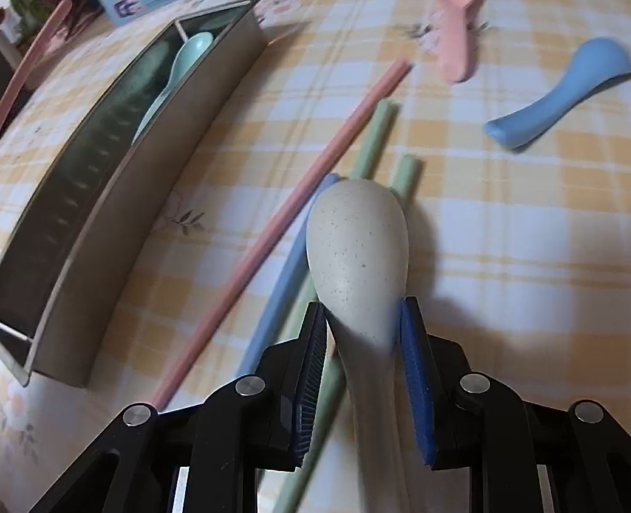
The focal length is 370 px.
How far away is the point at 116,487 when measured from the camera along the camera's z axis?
0.052 m

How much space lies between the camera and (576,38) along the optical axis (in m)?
0.177

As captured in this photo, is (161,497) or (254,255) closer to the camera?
(161,497)

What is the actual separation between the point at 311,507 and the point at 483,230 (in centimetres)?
12.5

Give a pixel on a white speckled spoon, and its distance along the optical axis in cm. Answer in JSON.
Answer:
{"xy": [358, 241], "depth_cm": 12.5}

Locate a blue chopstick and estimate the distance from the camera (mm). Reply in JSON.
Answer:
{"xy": [282, 290], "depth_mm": 151}

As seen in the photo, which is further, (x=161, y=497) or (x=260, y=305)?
(x=260, y=305)

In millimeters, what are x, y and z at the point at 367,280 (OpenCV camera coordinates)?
(16, 8, 118)

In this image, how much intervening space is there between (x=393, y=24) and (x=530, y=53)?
0.102 metres

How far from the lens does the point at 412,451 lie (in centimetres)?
11.1

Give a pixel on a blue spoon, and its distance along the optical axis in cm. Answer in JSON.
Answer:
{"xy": [561, 95], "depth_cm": 15.2}

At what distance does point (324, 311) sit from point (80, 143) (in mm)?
214

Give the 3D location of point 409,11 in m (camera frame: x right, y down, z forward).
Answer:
(0.068, -0.186, 0.235)

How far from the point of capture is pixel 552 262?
12.4 cm

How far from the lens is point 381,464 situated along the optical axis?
10.3 centimetres

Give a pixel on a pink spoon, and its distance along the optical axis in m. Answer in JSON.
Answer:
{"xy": [455, 16], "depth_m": 0.189}

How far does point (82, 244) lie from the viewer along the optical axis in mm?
151

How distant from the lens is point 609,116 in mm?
143

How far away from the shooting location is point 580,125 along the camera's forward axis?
146 mm

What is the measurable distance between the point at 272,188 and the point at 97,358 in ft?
0.423

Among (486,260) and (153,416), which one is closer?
(153,416)

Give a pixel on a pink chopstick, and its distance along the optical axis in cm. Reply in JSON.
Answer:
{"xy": [294, 211], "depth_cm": 16.9}
